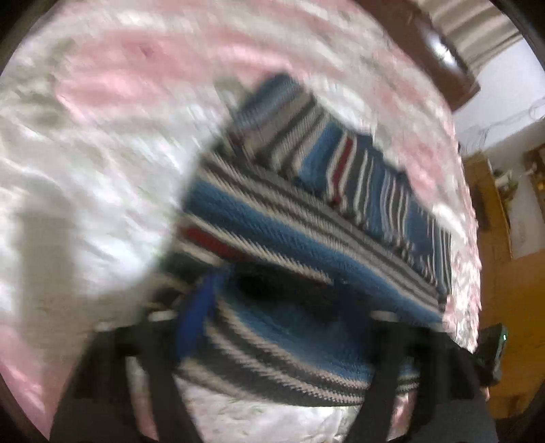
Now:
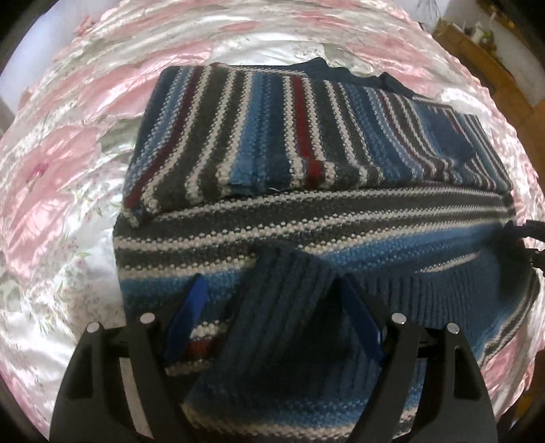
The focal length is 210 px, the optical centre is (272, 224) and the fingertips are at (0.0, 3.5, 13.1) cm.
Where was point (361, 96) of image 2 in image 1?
[380, 174]
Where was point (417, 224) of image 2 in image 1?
[372, 265]
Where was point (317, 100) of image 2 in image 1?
[355, 160]
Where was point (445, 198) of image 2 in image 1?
[396, 265]
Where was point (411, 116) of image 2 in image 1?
[403, 205]
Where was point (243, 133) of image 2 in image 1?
[309, 150]
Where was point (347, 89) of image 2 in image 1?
[375, 164]
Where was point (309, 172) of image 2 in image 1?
[334, 197]
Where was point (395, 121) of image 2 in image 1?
[391, 201]
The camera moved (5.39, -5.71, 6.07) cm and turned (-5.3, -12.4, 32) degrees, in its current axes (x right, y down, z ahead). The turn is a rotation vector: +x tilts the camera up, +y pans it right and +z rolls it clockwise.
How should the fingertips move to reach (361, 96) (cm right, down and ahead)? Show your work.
Same point in image 1: (380, 174)
Lens distortion: too large to triangulate
Estimated depth ≈ 19.4 cm
Right of the camera ≈ 10.3 cm
Down from the camera ≈ -14.7 cm
From the fingertips = (right, down, depth) − fingertips = (10.3, -14.7, 19.4) − (0.0, 3.5, 13.1) = (10.3, -18.2, 6.3) cm
Between the fingers? no
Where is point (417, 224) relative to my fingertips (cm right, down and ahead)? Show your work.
Same point in image 1: (372, 265)
Lens distortion: significant, but it mostly cancels in the depth
Corrected for the turn = (372, 265) rotated by (5.3, 12.4, -32) degrees = (435, 169)
Parallax in y = 169 − 224 = -55 px
Pixels from centre = 169 − 224 = -55 px
Depth = (focal length × move down − pixels from centre × move ahead) ÷ parallax = (210 × (-5.71) − (-55) × 6.07) ÷ (-55) = (-1199.1 − (-333.85)) ÷ (-55) = -865.25 ÷ (-55) = 15.7 cm
Right of the camera ≈ 13.0 cm
Down from the camera ≈ 0.0 cm
From the fingertips = (right, down, depth) − fingertips = (13.0, 0.0, 15.7) − (0.0, 3.5, 13.1) = (13.0, -3.5, 2.6) cm
Between the fingers? no
